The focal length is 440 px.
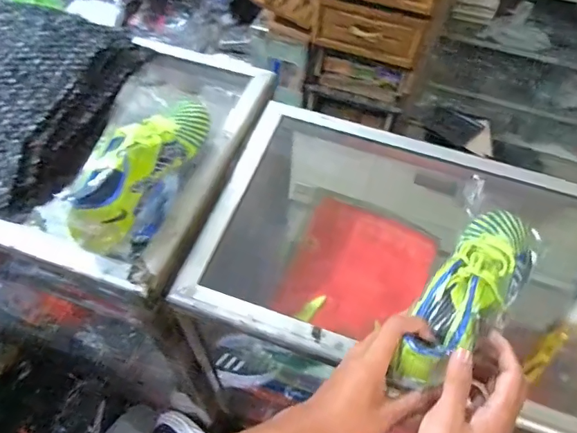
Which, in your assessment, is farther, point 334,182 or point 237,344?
point 334,182

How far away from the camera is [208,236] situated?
1.946 ft

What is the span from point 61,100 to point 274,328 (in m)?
0.431

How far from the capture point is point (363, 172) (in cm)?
175.1

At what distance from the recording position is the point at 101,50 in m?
0.679

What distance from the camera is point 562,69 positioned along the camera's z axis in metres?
1.691

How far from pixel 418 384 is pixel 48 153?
0.525 metres

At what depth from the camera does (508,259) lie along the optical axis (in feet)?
1.605

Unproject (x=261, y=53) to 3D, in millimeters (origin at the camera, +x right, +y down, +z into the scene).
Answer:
(-124, -740, 2017)

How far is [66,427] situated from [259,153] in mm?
1004

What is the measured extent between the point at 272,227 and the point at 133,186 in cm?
41.6

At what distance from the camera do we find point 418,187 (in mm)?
1768

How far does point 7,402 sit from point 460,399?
1258mm

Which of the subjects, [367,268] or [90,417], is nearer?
[367,268]

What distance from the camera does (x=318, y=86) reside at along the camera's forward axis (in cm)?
191.0

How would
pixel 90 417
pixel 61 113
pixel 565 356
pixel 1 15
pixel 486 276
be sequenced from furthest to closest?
pixel 90 417 → pixel 565 356 → pixel 1 15 → pixel 61 113 → pixel 486 276

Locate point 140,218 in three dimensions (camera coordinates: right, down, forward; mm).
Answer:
(-209, 2, 629)

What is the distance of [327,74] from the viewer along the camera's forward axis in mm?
1846

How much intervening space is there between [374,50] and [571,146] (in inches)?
40.71

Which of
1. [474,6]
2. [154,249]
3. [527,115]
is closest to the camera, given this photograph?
[154,249]

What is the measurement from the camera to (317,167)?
70.70 inches

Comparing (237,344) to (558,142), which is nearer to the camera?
(237,344)

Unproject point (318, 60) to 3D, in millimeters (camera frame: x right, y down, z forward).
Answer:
(122, -631, 1796)
